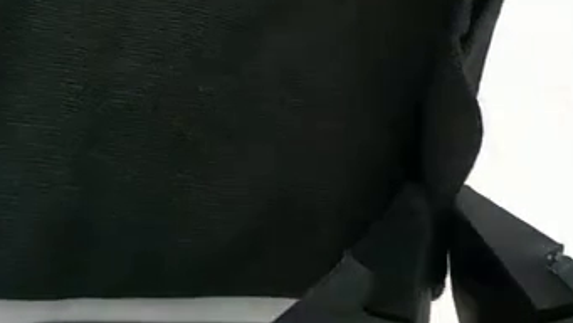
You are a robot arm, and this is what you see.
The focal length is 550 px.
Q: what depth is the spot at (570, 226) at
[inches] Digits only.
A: 5.4
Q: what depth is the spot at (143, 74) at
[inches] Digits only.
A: 4.1
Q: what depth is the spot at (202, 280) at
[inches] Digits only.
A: 4.1
